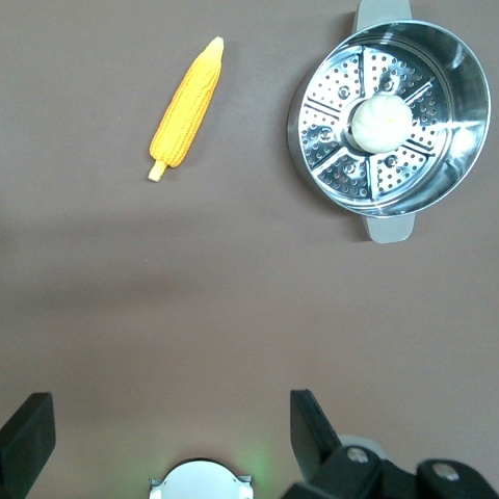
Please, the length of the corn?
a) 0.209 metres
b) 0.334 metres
a)
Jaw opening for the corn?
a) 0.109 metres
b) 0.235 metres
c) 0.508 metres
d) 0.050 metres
d)
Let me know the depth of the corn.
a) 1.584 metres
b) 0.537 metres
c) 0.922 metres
b)
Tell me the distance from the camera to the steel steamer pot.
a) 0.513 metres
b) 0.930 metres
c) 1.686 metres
a)
